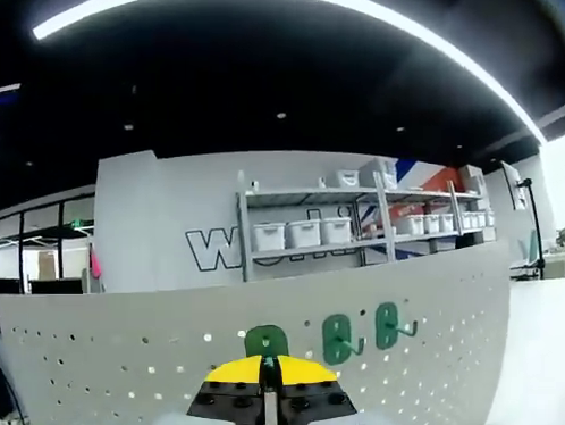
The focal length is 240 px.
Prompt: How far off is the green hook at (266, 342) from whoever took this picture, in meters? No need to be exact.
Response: Looks like 0.11 meters.

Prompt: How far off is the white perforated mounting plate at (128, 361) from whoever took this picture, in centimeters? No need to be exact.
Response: Roughly 13 centimeters from the viewpoint.

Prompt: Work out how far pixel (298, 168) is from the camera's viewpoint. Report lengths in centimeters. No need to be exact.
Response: Close to 309 centimeters.

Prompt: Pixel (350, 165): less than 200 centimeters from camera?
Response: no

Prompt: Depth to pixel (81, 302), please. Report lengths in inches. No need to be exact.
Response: Somewhere near 5 inches.

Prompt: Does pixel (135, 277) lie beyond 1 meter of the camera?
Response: yes

